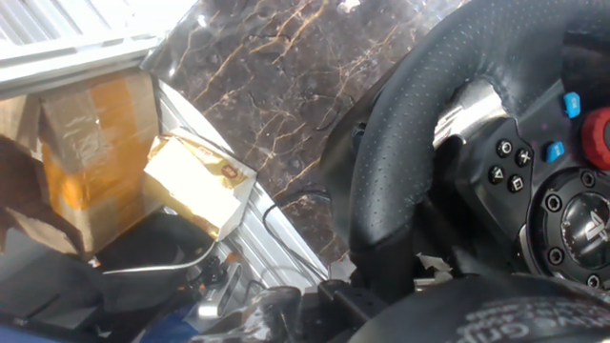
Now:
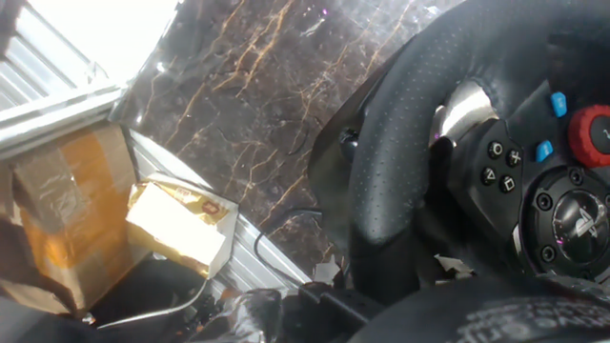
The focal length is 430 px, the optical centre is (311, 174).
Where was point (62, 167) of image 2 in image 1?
[89, 108]
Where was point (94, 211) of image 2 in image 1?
[114, 158]
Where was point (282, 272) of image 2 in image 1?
[289, 246]
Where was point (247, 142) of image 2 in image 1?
[276, 111]
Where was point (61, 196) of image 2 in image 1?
[84, 138]
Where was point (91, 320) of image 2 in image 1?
[96, 263]
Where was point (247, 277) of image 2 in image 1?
[253, 245]
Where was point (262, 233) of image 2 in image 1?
[275, 205]
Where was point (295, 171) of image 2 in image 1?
[320, 148]
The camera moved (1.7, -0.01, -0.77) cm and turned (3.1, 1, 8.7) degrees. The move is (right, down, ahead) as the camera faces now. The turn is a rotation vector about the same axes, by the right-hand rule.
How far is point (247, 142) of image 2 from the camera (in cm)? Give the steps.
In image 1: (276, 111)
Lens distortion: small
Corrected for the turn = (276, 111) rotated by (-3.1, -1, -8.7) degrees = (261, 141)
Parallax in x = 261 − 247 = 14 px
Pixels from centre = 261 − 311 = -50 px
Depth = (focal length × move right − pixels from centre × move ahead) ÷ parallax = (430 × 1.7 − (-50) × (-0.77)) ÷ 14 = (731 − 38.5) ÷ 14 = 692.5 ÷ 14 = 49.5 cm
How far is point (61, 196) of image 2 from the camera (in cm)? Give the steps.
In image 1: (84, 138)
Lens distortion: small
Corrected for the turn = (84, 138) rotated by (-3.1, -1, -8.7) degrees = (73, 197)
Parallax in x = 73 − 61 = 12 px
Pixels from centre = 73 − 311 = -238 px
Depth = (focal length × move right − pixels from centre × move ahead) ÷ parallax = (430 × 1.7 − (-238) × (-0.77)) ÷ 12 = (731 − 183.26) ÷ 12 = 547.74 ÷ 12 = 45.6 cm
